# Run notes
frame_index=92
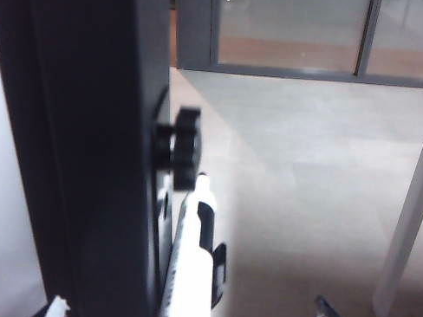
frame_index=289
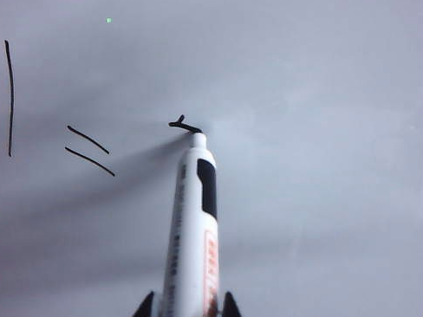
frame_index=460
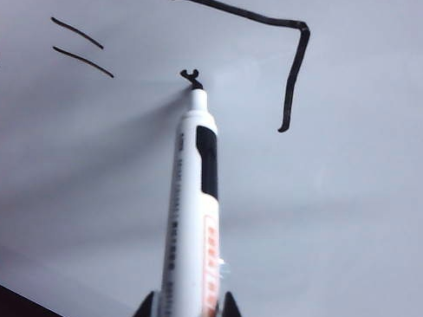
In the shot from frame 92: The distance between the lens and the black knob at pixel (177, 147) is eleven centimetres.
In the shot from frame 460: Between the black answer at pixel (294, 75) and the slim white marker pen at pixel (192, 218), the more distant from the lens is the black answer.
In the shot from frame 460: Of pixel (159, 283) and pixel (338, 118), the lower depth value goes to pixel (338, 118).
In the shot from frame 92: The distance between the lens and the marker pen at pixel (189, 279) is fifteen centimetres.
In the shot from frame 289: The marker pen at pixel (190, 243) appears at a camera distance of eleven centimetres.
